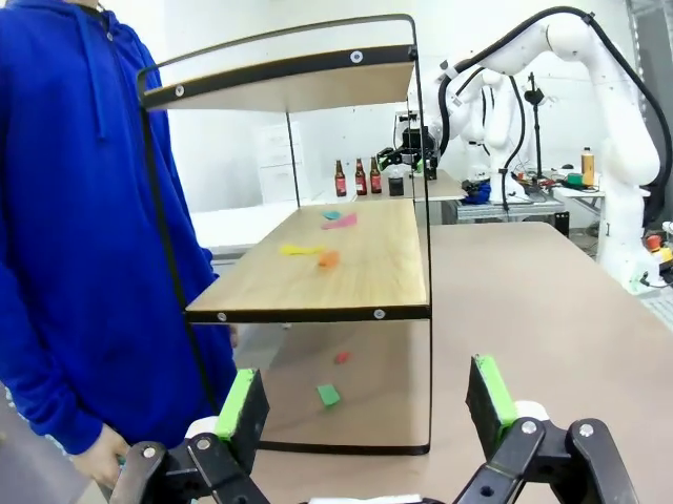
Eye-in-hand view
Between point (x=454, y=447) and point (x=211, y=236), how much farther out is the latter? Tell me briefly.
About 3.0 ft.
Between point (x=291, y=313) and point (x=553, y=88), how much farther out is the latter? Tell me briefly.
About 8.2 ft.
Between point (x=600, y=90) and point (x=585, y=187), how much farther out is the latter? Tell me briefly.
About 3.9 ft.
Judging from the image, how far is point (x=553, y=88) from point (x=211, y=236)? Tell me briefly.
My estimate is 10.3 ft.
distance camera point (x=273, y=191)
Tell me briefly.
I'd say 6.8 ft.
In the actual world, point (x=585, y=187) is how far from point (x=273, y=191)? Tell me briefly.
5.8 ft or so.
